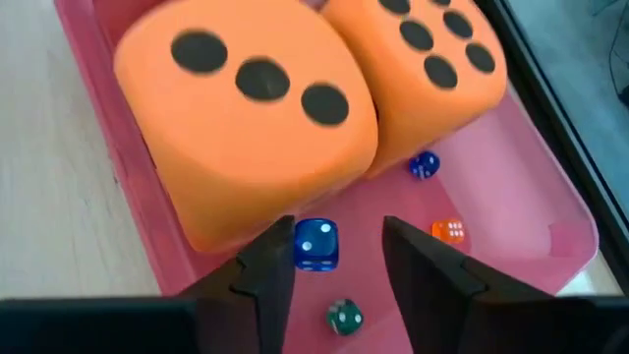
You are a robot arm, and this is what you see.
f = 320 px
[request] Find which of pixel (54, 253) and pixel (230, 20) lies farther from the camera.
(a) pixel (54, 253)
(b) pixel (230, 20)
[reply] a
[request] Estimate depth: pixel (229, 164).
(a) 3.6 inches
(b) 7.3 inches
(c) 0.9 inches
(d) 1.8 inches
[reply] a
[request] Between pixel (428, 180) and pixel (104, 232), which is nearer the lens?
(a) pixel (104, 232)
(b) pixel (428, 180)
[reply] a
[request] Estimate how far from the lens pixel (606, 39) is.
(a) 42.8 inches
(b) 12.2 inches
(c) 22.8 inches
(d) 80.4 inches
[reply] d
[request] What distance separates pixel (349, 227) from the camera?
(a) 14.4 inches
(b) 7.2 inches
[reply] b
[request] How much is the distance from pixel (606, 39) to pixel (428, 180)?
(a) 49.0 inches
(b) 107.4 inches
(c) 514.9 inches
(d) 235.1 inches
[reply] b
